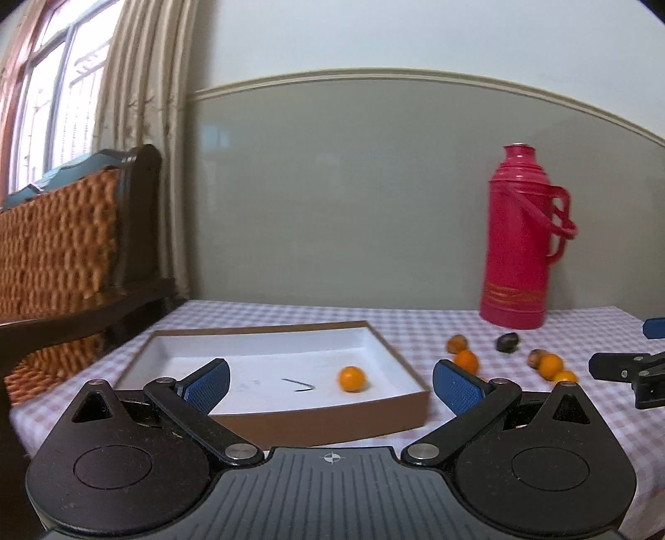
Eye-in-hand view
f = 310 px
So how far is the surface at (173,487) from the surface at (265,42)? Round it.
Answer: Approximately 90 centimeters.
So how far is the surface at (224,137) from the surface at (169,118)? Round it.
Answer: Approximately 16 centimeters.
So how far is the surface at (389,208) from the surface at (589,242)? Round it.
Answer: Approximately 55 centimeters.
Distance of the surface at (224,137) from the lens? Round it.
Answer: Maybe 67 centimeters.
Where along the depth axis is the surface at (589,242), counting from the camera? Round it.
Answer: 60 centimeters or so.
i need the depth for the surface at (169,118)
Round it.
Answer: About 62 centimeters from the camera.
